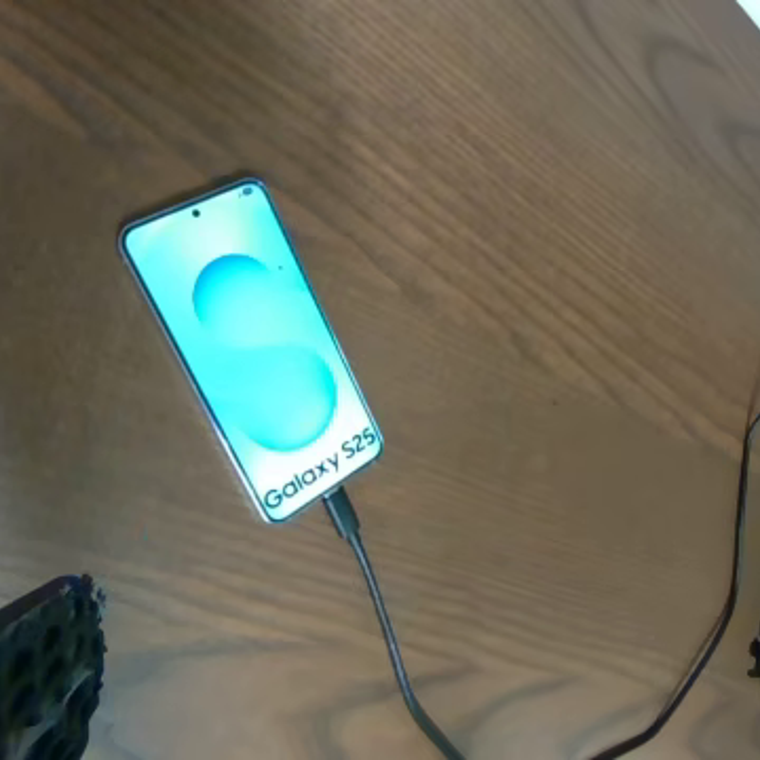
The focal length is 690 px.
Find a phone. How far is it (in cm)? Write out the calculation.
Location: (210, 254)
Endpoints: (186, 203), (328, 488)
Size in pixels = √((328 - 186)² + (488 - 203)²) = 318 px
Actual size ≈ 14.4 cm
Distance = focal length · actual size / size in pixels = 690 · 14.4 / 318 = 31.2 cm
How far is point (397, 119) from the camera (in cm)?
36.2
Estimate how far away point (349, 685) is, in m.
0.346
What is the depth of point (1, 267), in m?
0.259
